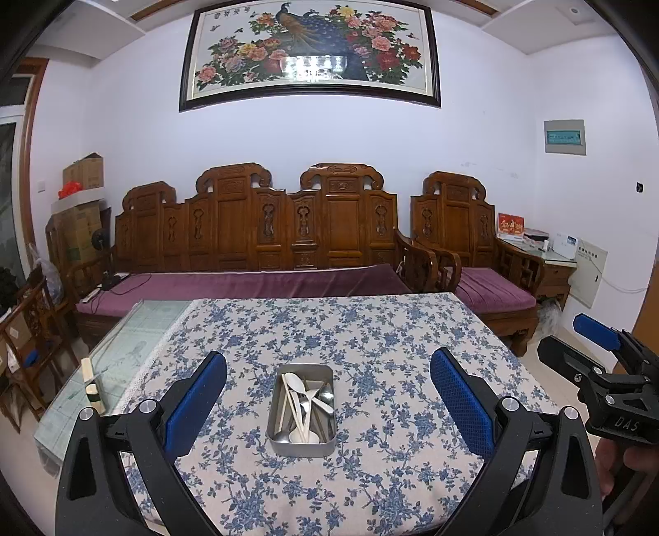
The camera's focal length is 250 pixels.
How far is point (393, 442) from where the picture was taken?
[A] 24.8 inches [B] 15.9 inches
[B] 15.9 inches
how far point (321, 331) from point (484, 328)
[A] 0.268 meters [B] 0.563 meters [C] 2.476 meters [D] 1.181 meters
[B] 0.563 meters
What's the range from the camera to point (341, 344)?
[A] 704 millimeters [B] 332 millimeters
[A] 704 millimeters
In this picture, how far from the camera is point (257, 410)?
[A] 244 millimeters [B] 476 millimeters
[B] 476 millimeters
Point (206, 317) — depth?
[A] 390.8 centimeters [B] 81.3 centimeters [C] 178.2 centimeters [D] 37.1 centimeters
[B] 81.3 centimeters
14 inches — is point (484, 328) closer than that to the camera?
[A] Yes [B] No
[B] No
